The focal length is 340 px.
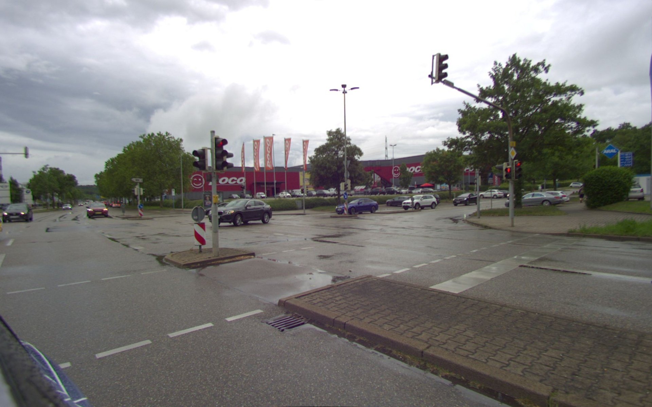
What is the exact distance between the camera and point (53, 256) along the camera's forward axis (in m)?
9.86

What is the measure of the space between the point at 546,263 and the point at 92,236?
1732 cm

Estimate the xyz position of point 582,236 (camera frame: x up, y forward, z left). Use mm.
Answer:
(-1217, 12252, -9473)

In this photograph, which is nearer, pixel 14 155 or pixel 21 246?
pixel 21 246

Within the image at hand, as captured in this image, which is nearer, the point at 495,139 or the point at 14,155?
the point at 495,139

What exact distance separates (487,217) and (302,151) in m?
29.4

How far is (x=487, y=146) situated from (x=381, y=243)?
19.0 m

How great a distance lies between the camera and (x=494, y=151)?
25228 millimetres

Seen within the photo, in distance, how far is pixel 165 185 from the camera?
199 ft

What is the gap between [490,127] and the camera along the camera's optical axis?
21.6 m

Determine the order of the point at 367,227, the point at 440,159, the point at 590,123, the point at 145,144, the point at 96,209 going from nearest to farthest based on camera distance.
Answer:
the point at 367,227
the point at 590,123
the point at 96,209
the point at 440,159
the point at 145,144

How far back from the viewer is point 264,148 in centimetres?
4274

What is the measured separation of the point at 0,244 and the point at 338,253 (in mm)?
13317

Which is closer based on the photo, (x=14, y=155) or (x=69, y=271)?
(x=69, y=271)

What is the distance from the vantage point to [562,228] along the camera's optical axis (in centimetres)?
1353

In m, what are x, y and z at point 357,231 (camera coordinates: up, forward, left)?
(-1.25, 14.89, -1.62)

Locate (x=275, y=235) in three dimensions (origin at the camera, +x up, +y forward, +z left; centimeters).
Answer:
(-134, 1400, 186)

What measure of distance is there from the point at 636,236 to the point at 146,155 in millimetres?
68600

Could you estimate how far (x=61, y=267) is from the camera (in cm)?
806

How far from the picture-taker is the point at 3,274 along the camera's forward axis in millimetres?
7281

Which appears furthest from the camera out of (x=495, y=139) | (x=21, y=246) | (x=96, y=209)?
(x=96, y=209)

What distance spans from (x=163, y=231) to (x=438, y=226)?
46.0 ft

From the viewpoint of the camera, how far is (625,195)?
22.7 m
